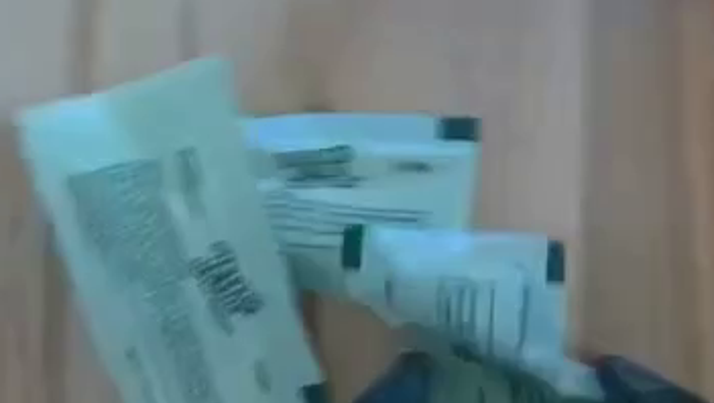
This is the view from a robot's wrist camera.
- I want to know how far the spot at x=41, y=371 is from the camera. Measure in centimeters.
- That's 11.5 centimeters.
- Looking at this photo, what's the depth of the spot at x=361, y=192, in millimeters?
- Roughly 104 millimeters.
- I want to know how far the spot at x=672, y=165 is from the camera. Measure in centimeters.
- The spot at x=672, y=165 sits about 10.1 centimeters away.
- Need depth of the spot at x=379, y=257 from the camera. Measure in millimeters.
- Looks like 99 millimeters.
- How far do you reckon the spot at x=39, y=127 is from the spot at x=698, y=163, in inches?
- Around 4.2 inches, point to point.
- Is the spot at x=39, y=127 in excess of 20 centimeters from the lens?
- No
